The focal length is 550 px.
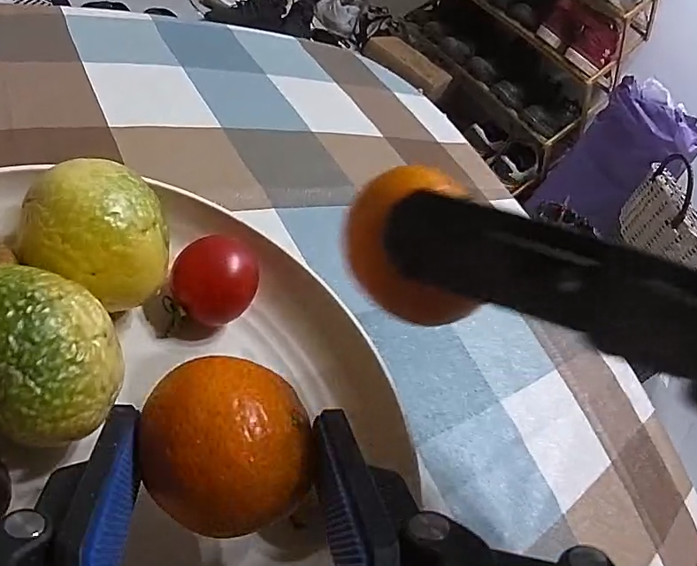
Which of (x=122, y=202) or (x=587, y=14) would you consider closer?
(x=122, y=202)

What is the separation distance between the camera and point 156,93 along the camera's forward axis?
277 millimetres

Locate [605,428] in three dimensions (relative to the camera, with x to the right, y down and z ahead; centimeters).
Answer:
(15.6, 8.4, 29.0)

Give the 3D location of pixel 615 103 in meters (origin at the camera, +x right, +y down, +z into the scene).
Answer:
(0.699, -0.437, 1.214)

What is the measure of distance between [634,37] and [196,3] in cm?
133.5

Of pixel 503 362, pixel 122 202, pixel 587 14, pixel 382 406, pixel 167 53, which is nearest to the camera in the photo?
pixel 122 202

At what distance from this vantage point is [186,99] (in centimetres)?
28.6

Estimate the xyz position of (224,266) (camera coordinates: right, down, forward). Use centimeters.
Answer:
(-4.1, -0.5, 17.6)

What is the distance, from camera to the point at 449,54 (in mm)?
1521

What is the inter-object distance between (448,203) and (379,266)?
0.021m

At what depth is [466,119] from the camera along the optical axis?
1.610m

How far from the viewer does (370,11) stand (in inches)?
71.26

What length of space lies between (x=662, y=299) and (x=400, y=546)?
5.8 centimetres

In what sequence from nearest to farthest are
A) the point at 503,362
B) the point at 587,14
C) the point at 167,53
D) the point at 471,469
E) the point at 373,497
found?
the point at 373,497, the point at 471,469, the point at 503,362, the point at 167,53, the point at 587,14

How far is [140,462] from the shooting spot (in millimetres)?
107

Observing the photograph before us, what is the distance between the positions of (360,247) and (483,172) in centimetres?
32.9

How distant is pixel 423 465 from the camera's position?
205mm

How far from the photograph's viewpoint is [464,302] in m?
0.115

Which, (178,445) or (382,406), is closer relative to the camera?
(178,445)

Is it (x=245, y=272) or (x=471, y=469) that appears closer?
(x=245, y=272)

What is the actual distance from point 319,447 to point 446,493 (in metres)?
0.110

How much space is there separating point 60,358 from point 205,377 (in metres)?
0.035

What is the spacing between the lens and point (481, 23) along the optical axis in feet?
5.122
